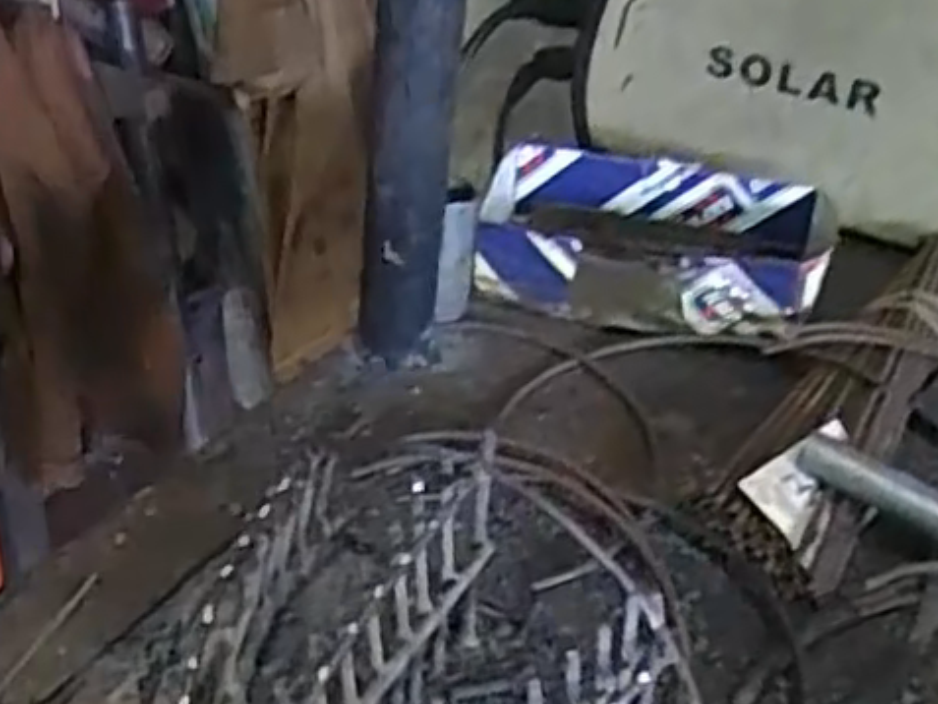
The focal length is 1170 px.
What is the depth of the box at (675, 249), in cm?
84.1
